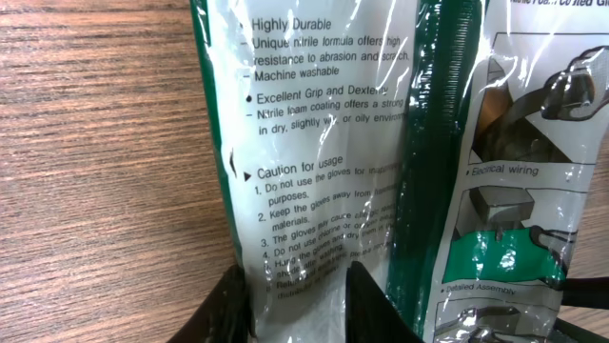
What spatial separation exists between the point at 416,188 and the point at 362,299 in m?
0.039

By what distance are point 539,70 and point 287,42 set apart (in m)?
0.072

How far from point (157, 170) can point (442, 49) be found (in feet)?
0.270

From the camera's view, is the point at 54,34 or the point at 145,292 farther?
the point at 145,292

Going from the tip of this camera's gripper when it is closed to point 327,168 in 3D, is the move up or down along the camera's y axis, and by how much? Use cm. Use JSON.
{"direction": "up", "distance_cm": 3.5}

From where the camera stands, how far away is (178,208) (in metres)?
0.088

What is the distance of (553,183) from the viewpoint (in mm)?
98

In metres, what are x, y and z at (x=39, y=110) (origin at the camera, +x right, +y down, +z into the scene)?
(-0.062, -0.014, 0.071)

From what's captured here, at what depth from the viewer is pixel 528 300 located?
0.379 ft

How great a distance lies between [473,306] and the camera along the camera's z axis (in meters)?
0.115

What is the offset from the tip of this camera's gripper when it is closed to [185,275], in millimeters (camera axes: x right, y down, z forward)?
(-37, -1, 1)

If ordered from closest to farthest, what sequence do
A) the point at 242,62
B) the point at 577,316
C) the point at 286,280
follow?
the point at 242,62 < the point at 286,280 < the point at 577,316

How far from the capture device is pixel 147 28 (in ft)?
0.234

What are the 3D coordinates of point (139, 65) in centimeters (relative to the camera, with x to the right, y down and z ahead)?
(-4.0, -2.6, 7.4)

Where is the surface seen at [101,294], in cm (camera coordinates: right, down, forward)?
(-6.0, 3.6, 9.1)

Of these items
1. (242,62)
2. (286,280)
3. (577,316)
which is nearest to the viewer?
(242,62)

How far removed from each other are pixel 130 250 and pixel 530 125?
0.123m

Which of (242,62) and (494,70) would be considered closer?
(242,62)

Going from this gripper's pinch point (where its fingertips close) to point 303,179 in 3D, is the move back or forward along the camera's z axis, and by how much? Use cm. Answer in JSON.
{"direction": "back", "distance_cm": 1.8}

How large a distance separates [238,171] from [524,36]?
8.4 centimetres

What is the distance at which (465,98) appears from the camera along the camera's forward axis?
0.284 ft

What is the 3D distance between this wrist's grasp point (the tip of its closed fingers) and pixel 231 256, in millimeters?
24

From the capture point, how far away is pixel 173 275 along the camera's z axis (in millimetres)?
95

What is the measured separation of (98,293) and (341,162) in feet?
0.265

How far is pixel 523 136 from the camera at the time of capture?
0.305ft

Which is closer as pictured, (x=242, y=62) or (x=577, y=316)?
(x=242, y=62)

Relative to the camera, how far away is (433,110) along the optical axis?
0.283 feet
